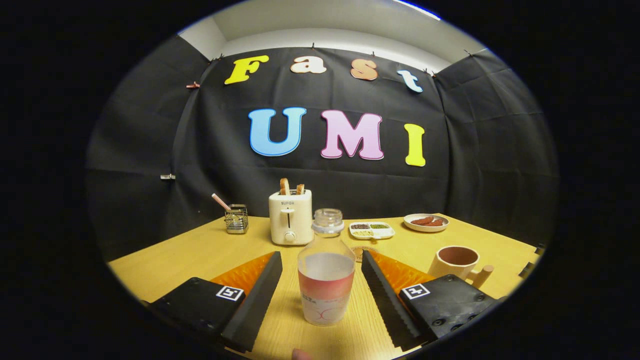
With the spot at x=278, y=300 set to zero depth, the spot at x=252, y=90 sits at 532 mm.
The spot at x=419, y=274 is at a depth of 87 mm.
Comparing the spot at x=237, y=242 and the spot at x=359, y=216, the smaller distance from the camera belongs to the spot at x=237, y=242.
The camera's distance to the spot at x=364, y=208 comes out to 860 mm.
distance from the spot at x=359, y=216 to the spot at x=278, y=300 is roughly 710 mm
From the viewpoint of this photo, the spot at x=331, y=179 is 826 mm away.
